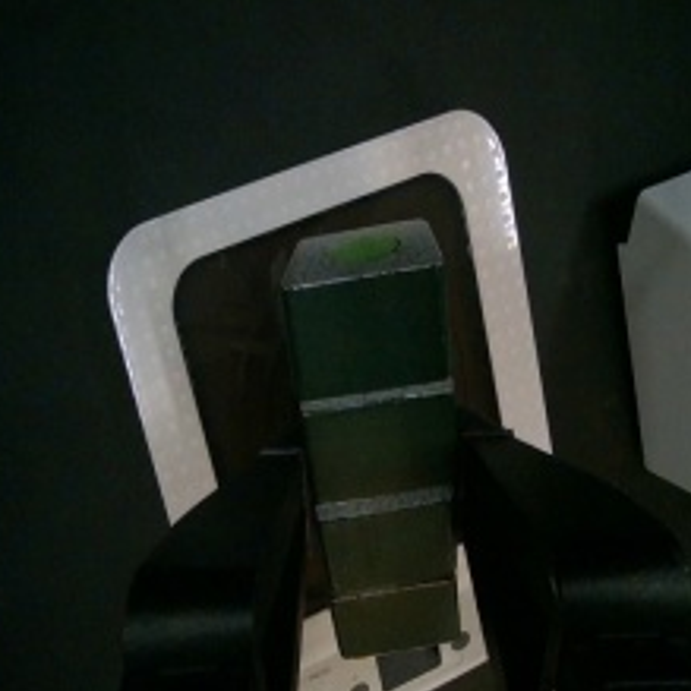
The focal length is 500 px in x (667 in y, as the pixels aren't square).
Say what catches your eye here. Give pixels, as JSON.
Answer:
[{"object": "green sushi roll", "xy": [370, 342]}, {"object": "stove", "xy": [149, 329]}]

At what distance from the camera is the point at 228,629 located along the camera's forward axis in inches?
2.73

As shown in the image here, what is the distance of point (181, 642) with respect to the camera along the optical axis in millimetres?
69

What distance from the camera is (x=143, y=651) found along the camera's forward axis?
69mm

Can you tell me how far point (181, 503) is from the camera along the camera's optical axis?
0.659 ft

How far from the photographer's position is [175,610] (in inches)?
2.76

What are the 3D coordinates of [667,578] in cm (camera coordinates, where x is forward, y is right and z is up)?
(7.1, 4.8, -2.6)

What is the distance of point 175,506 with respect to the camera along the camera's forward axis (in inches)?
7.89

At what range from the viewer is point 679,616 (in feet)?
0.233

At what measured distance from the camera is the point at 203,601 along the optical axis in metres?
0.071
